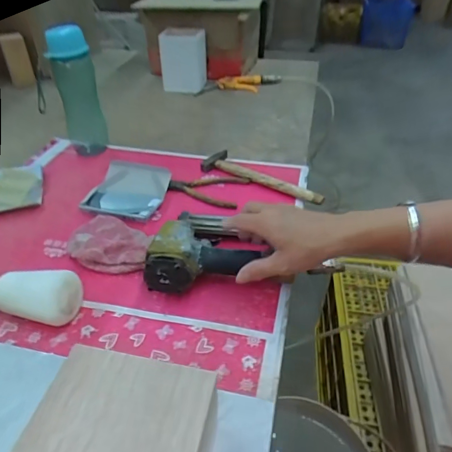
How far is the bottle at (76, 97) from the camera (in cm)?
76.7
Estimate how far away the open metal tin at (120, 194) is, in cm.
68.2
